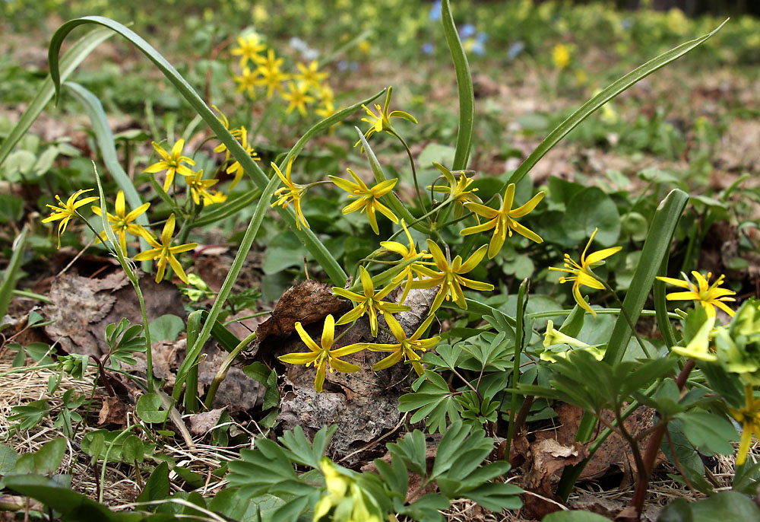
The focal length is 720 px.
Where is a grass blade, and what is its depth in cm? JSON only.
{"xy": [210, 121], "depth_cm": 26.1}
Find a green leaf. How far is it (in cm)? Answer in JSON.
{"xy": [602, 100], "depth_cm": 25.5}
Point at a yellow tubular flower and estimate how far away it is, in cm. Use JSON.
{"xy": [585, 272], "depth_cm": 22.1}
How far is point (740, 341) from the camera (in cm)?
18.9
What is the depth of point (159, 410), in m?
0.250
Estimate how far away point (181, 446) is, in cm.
25.2
